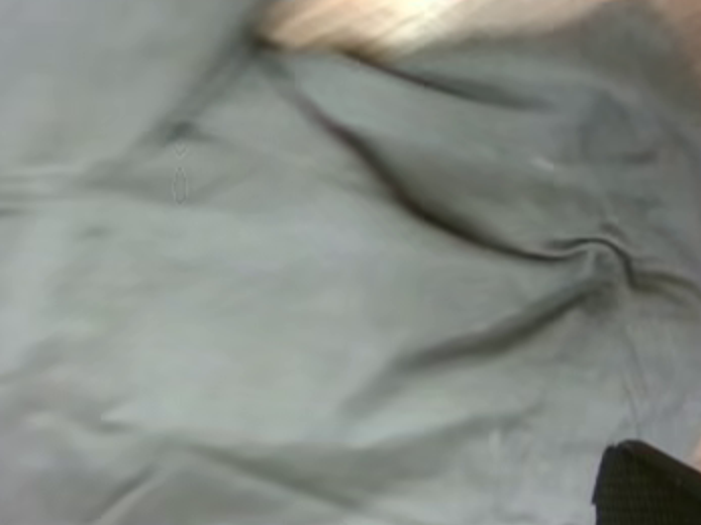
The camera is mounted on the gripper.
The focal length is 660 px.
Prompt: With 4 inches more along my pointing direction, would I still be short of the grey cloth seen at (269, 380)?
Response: yes

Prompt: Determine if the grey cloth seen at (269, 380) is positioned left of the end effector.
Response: yes

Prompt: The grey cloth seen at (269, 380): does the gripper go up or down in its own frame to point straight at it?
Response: down

